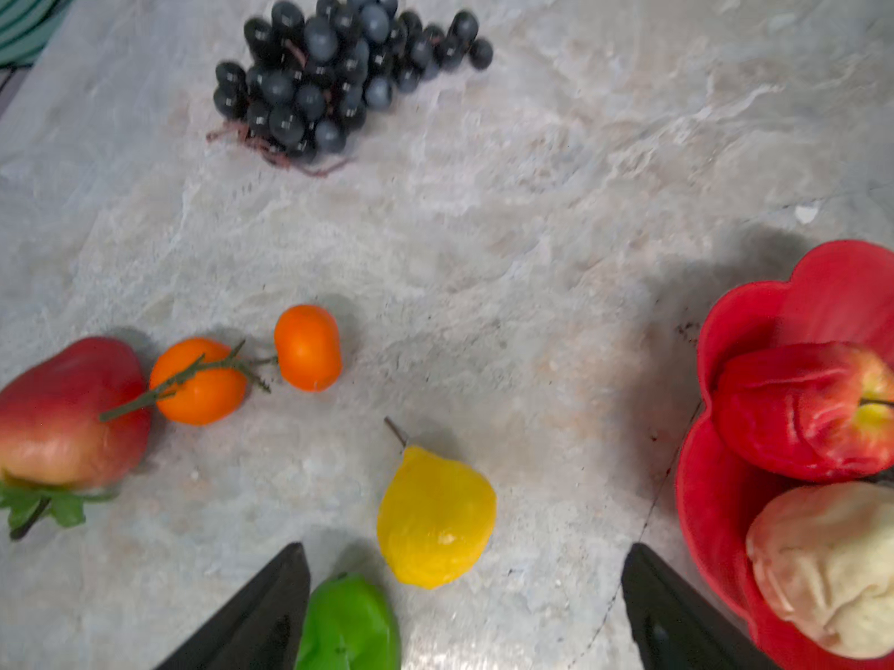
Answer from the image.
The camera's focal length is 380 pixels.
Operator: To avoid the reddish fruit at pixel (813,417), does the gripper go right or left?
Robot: left
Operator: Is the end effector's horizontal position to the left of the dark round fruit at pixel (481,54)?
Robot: yes
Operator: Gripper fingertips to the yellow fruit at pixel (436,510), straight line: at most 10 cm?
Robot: yes
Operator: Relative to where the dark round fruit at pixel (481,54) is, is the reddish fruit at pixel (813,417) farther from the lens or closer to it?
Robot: closer
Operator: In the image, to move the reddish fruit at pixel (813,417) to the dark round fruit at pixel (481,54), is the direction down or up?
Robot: up
